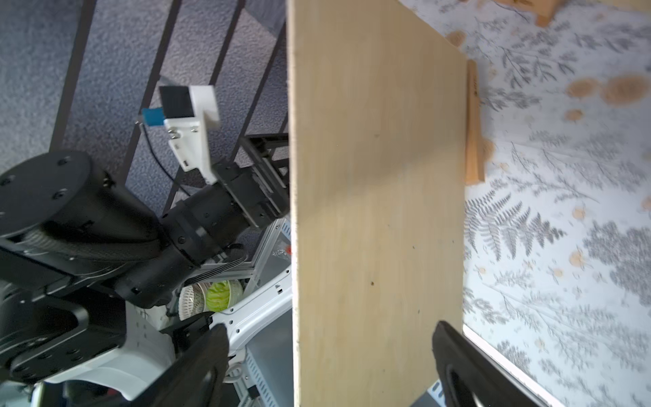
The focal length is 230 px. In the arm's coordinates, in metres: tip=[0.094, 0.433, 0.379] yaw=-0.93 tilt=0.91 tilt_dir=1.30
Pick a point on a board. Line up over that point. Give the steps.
Board: at (378, 96)
Where the gripper would land: (464, 278)
Gap right in the picture ≈ -0.024 m
Gap up in the picture ≈ 0.177 m
Picture right, in the arm's axes = (cos(yaw), sin(yaw)) = (cos(-0.93), sin(-0.93)) = (0.598, -0.802)
Picture up, in the arm's axes = (-sin(yaw), cos(yaw)) = (0.802, 0.598)
Move = gap right · picture right + gap up · picture up = -0.024 · (0.598, -0.802) + 0.177 · (0.802, 0.598) = (0.128, 0.125) m
New position = tip + move = (0.094, 0.433) + (0.128, 0.125) = (0.222, 0.558) m
Distance to move = √(0.128² + 0.125²) = 0.179 m
Already lined up (within 0.02 m)? 0.179 ≥ 0.02, so no
